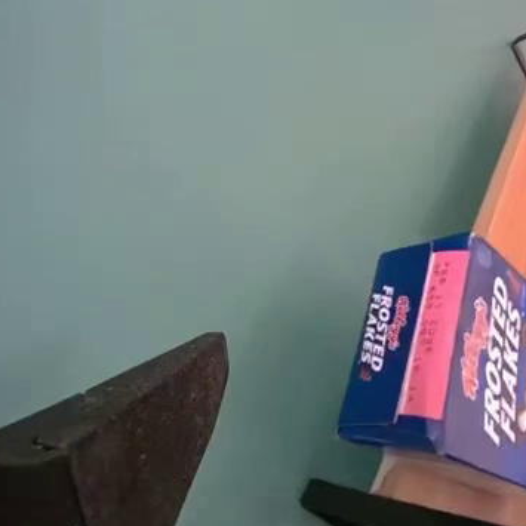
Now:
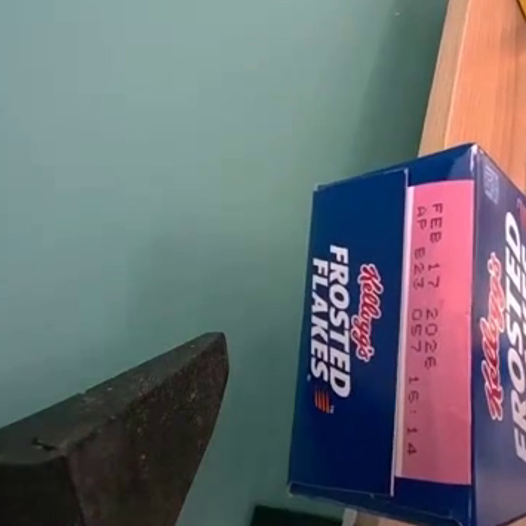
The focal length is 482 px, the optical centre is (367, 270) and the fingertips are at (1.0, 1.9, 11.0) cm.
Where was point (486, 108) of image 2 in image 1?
out of view
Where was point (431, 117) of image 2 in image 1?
[479, 228]
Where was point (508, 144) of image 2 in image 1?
out of view
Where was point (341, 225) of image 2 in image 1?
[392, 274]
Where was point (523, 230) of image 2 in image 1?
[512, 291]
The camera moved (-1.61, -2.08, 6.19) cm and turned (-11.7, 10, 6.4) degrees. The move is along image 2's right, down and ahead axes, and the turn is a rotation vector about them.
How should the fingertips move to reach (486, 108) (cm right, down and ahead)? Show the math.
In image 1: out of view, so can't triangulate
Depth by eye ≈ 22.2 cm
Right of the camera = (x - centre x) × depth / focal length = (486 - 367) × 22.2 / 482 = 5.5 cm
Down from the camera = (y - centre y) × depth / focal length = (108 - 270) × 22.2 / 482 = -7.5 cm
From the fingertips = (right, down, depth) - fingertips = (5.5, -7.5, 22.2) - (1.0, 1.9, 11.0) = (4.5, -9.4, 11.2) cm
If I closed now, would that point be between the fingertips? no
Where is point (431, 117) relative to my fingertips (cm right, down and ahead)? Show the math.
In image 1: (479, 228)
Lens distortion: small
Corrected for the turn = (479, 228) rotated by (11.7, -10, -6.4) degrees = (385, 120)
Parallax in x = 385 - 431 = -46 px
Pixels from centre = 385 - 367 = 18 px
Depth = (focal length × move right - pixels from centre × move ahead) / parallax = (482 × (-1.61) - 18 × 6.19) / (-46) = (-776.02 - 111.42) / (-46) = -887.44 / (-46) = 19.3 cm
Right of the camera = (x - centre x) × depth / focal length = (431 - 367) × 19.3 / 482 = 2.6 cm
Down from the camera = (y - centre y) × depth / focal length = (117 - 270) × 19.3 / 482 = -6.1 cm
From the fingertips = (right, down, depth) - fingertips = (2.6, -6.1, 19.3) - (1.0, 1.9, 11.0) = (1.6, -8.0, 8.3) cm
If I closed now, would that point be between the fingertips? no
